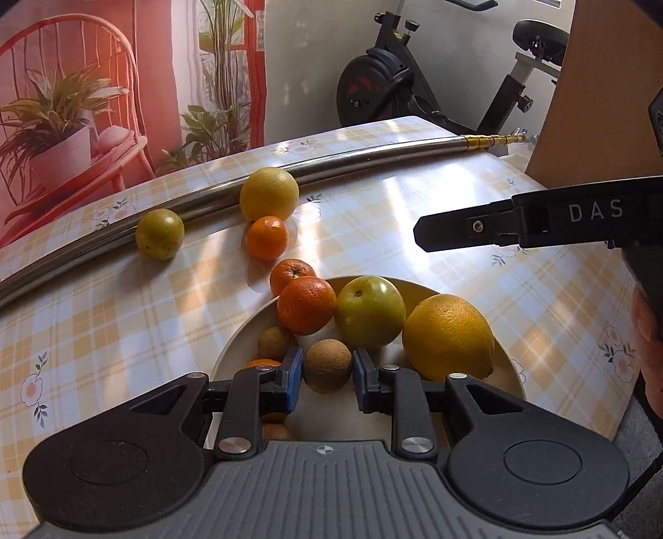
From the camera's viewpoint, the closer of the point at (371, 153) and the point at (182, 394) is the point at (182, 394).
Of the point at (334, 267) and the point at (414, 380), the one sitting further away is the point at (334, 267).
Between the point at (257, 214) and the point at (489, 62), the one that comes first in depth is the point at (257, 214).
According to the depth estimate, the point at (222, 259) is twenty-seven centimetres from the camera.
